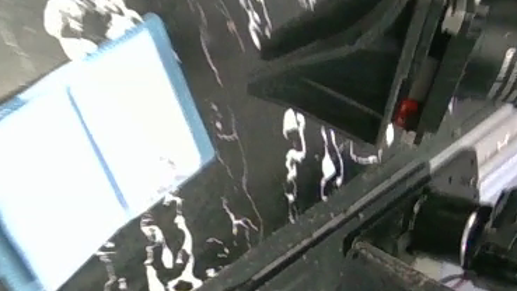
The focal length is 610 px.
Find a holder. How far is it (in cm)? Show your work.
Position in the image: (73, 153)
Edges: (37, 81), (123, 225)
Span in the image = √((123 - 37)² + (225 - 81)²) = 168 px
Actual span ≈ 10.0 cm
Depth = focal length · actual span / span in the image = 610 · 10.0 / 168 = 36.3 cm
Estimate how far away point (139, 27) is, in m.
0.37
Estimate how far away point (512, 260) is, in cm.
46.3
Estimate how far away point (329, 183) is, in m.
0.50
